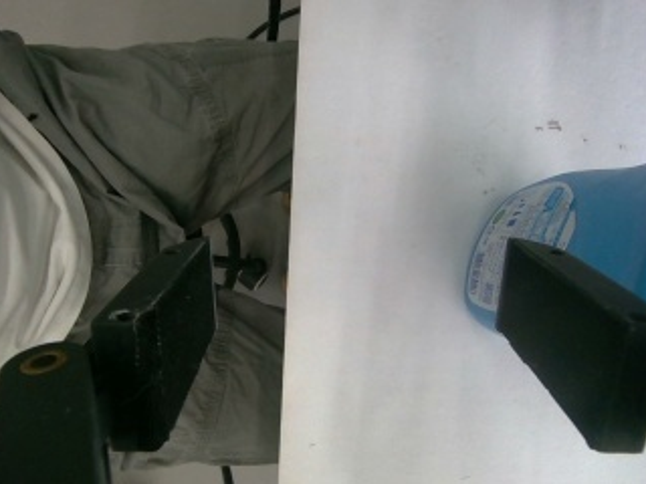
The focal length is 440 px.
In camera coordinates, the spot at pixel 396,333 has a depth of 27.3 cm.
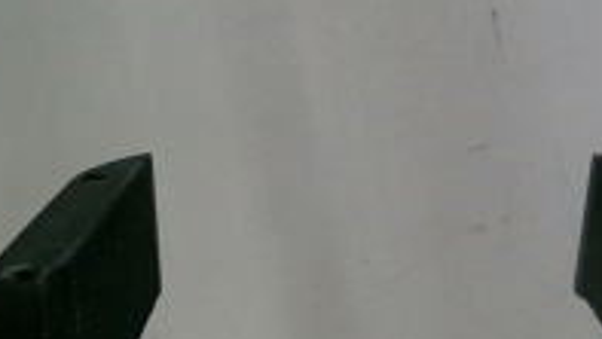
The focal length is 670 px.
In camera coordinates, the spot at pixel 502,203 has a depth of 22.6 cm.
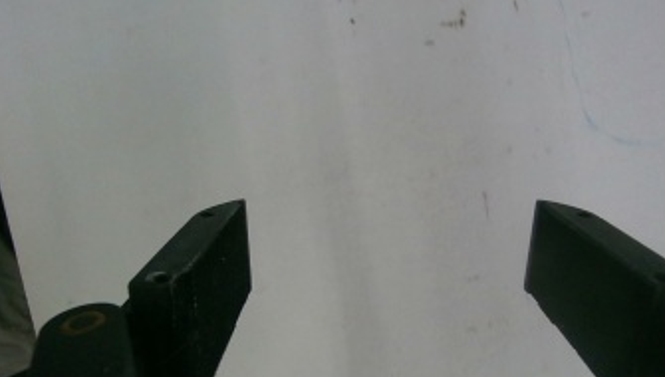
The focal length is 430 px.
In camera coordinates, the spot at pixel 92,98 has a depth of 21.8 cm.
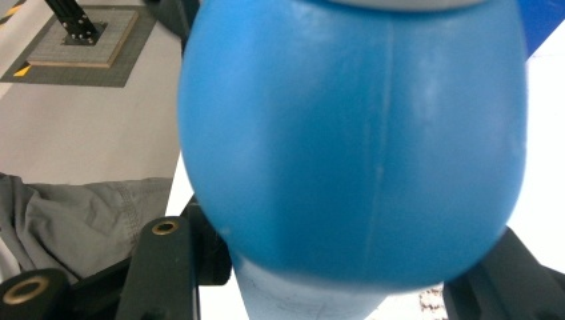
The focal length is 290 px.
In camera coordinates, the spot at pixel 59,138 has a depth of 116.0 cm.
